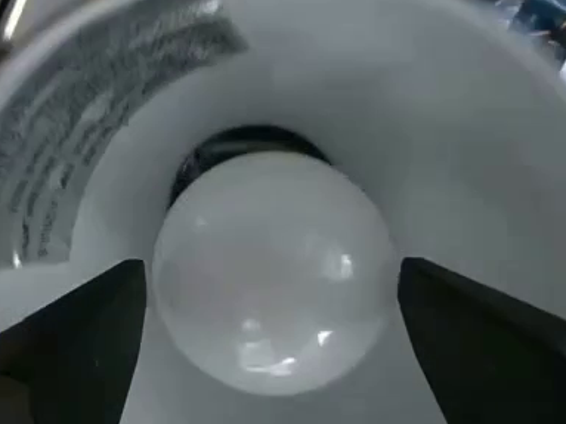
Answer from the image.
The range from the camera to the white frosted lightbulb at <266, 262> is 11 cm.
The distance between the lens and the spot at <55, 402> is 6 cm.
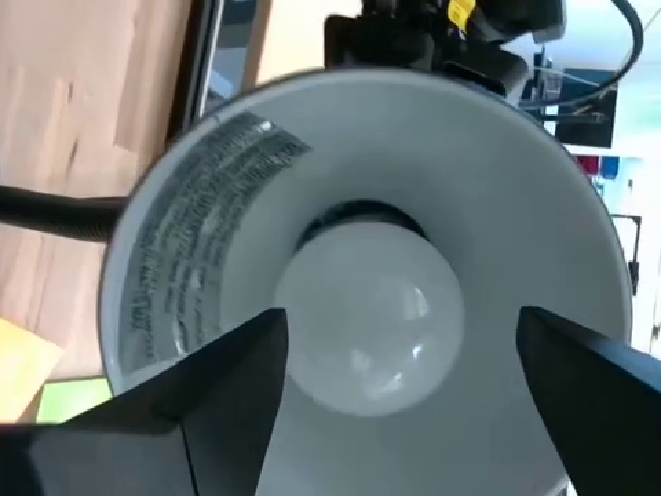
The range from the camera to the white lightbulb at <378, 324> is 16 cm.
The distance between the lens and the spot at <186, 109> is 47 cm.
